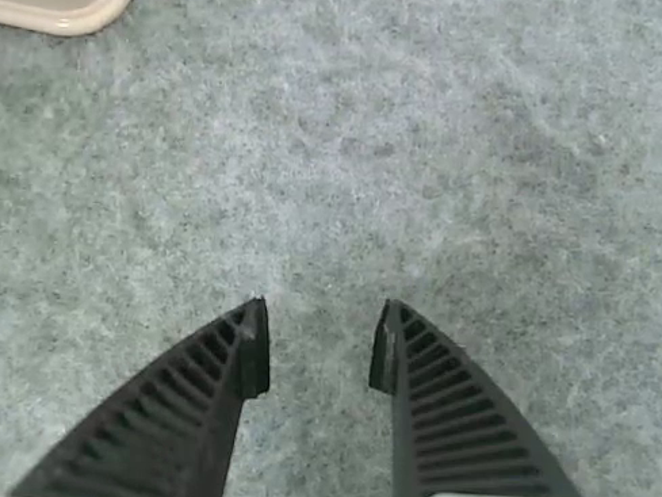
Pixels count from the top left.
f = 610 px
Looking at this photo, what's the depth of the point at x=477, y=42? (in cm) Somewhere near 19.0 centimeters.
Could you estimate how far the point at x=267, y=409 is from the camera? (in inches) It's roughly 6.1 inches from the lens.
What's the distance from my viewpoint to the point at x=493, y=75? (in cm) Estimated at 18.7 centimeters.
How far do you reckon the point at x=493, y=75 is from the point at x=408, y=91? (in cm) I'd say 2.7 centimeters.
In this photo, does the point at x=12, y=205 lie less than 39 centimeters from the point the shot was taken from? yes
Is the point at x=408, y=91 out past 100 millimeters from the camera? yes
